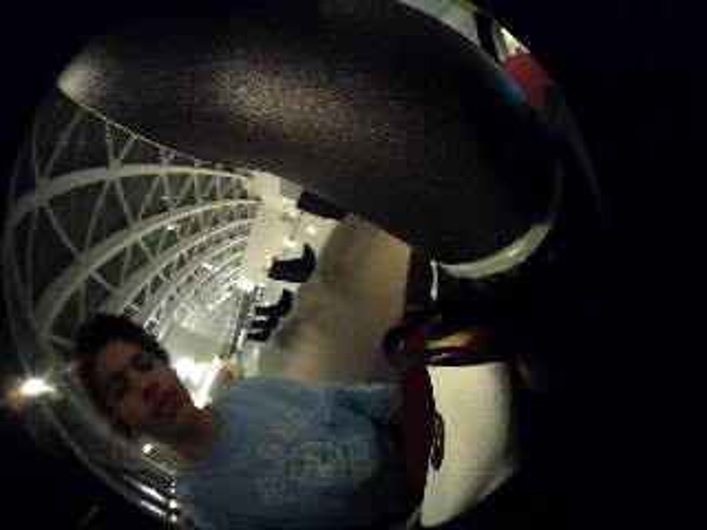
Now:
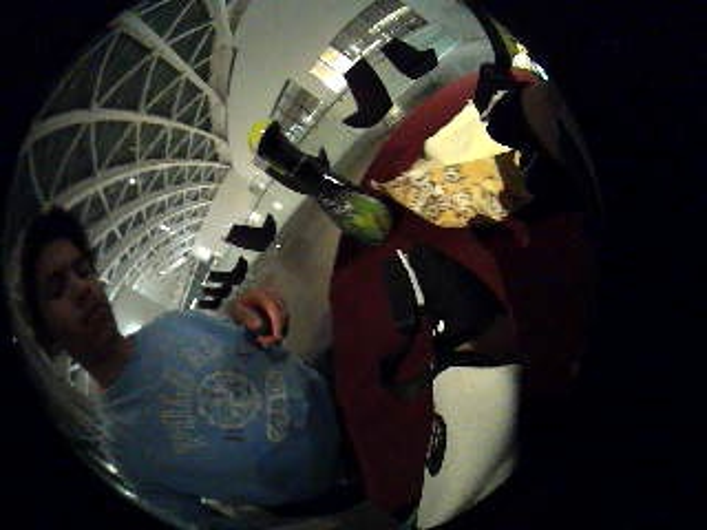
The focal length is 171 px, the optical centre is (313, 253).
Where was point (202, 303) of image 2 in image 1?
[250, 335]
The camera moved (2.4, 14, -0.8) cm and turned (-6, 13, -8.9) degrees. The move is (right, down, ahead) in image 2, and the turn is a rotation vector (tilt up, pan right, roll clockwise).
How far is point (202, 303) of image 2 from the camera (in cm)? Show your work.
In image 1: (250, 335)
Lens distortion: too large to triangulate
Estimated depth ≈ 432.5 cm
